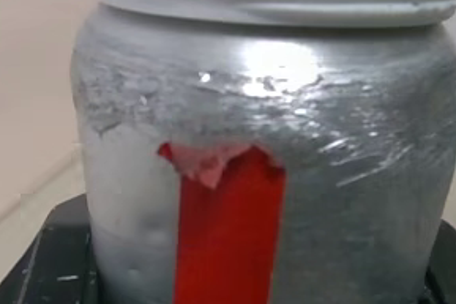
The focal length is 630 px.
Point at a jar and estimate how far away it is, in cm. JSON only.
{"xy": [269, 248], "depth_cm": 5.9}
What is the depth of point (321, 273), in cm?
6.0
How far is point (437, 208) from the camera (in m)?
0.065
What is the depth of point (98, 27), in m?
0.065
